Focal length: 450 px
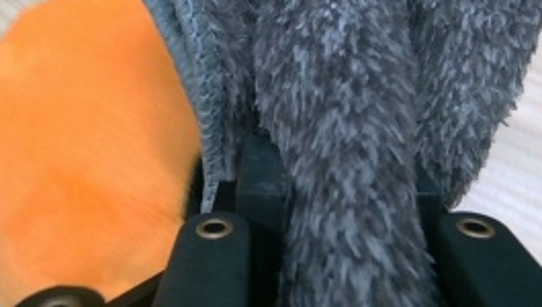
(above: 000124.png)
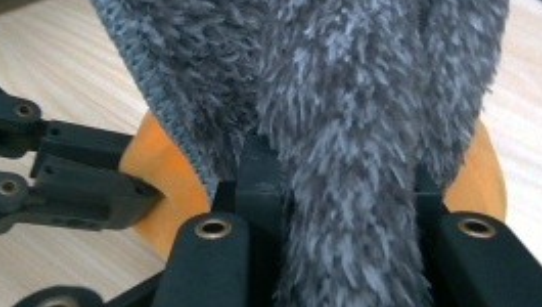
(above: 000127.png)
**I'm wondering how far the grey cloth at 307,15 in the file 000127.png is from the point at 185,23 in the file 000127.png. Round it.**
I'd say 3 cm.

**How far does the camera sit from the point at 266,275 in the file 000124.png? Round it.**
8 cm from the camera.

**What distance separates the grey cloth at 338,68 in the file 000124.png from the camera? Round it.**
Estimated at 8 cm.

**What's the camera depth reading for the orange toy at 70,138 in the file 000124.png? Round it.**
Maybe 13 cm.

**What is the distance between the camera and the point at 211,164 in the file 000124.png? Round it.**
Looks like 10 cm.

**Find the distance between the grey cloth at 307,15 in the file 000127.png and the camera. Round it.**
Depth: 8 cm.

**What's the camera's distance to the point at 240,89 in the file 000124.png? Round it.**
Depth: 9 cm.

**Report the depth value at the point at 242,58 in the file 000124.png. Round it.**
It's 9 cm away.

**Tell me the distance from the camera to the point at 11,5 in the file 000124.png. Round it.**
27 cm.

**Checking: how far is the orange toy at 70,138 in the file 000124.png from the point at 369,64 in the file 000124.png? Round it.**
About 9 cm.

